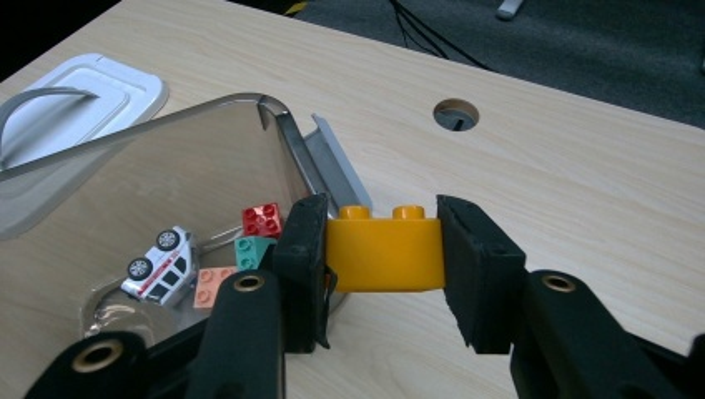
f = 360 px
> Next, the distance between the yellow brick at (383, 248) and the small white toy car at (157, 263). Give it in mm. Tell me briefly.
approx 241 millimetres
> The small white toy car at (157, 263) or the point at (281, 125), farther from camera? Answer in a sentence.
The small white toy car at (157, 263) is the more distant one.
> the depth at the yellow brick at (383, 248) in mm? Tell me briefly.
Around 93 millimetres.
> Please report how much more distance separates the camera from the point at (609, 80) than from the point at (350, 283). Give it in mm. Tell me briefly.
1252 millimetres farther.
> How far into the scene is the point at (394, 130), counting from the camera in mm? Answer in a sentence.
The camera is 391 millimetres from the point at (394, 130).
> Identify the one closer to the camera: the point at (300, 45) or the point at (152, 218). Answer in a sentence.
The nearer one is the point at (152, 218).
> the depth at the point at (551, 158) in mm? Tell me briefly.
Maybe 361 millimetres.
